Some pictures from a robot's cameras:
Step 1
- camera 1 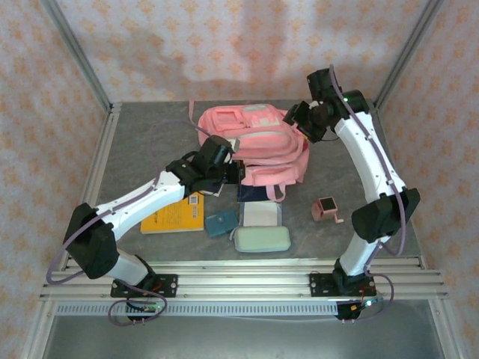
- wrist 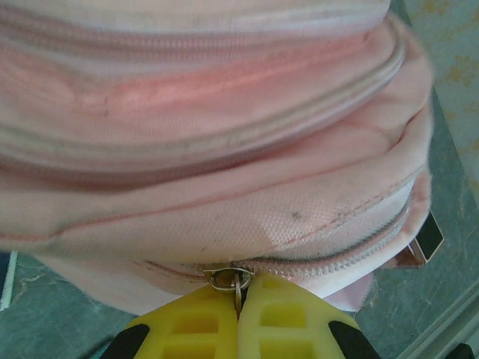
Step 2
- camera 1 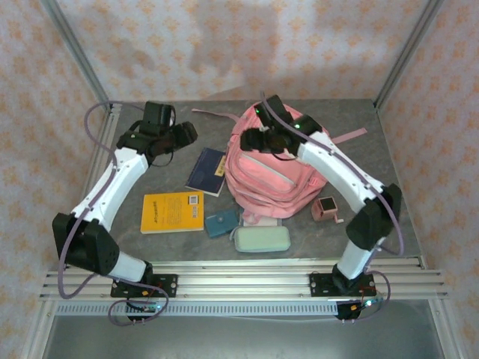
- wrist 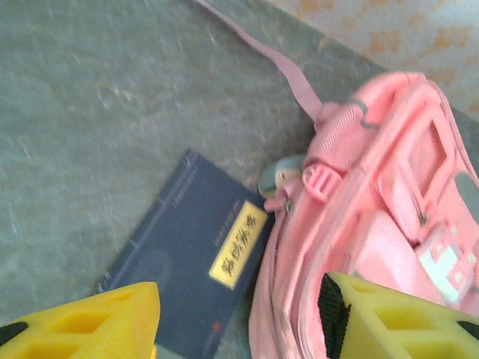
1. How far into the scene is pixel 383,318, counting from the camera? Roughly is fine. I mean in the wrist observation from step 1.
365 mm.
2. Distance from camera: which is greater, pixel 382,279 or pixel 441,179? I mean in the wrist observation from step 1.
Pixel 441,179.
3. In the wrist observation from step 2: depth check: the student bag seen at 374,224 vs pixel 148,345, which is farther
The student bag seen at 374,224.
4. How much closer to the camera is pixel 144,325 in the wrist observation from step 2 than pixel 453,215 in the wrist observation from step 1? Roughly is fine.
408 mm.
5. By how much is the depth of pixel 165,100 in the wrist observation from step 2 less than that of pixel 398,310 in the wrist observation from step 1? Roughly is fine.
50 mm.
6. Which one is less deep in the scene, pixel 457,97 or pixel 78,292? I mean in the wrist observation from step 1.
Pixel 78,292.
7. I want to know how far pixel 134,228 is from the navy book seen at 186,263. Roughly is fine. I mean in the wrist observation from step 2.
62 mm.
